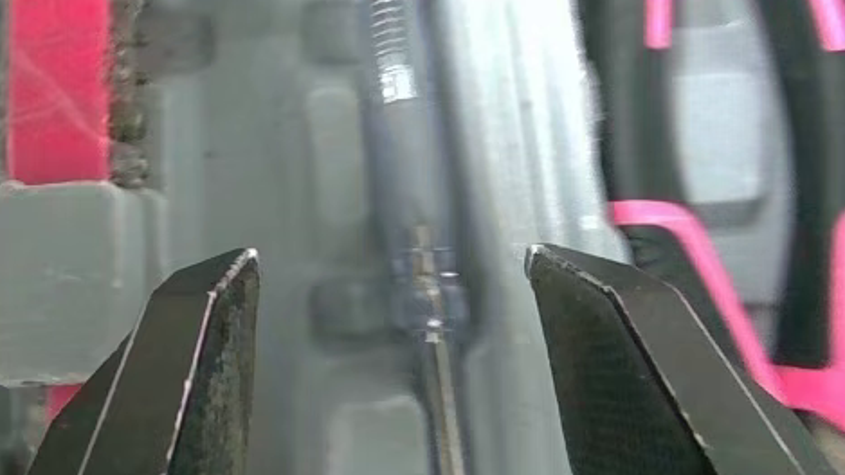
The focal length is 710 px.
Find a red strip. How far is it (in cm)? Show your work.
Pixel: (58, 31)
Edges: (8, 52), (109, 53)
Size in the image = √((109 − 8)² + (53 − 52)²) = 101 px
Physical size ≈ 1.7 cm
Distance from the camera = focal length × physical size / size in the image = 710 × 1.7 / 101 = 12.0 cm
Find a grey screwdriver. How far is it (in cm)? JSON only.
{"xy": [400, 159], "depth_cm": 12.6}
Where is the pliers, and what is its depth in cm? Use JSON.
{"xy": [818, 175], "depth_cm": 12.5}
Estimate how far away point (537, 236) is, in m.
0.120
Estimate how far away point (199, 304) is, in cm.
7.9
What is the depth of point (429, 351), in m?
0.120
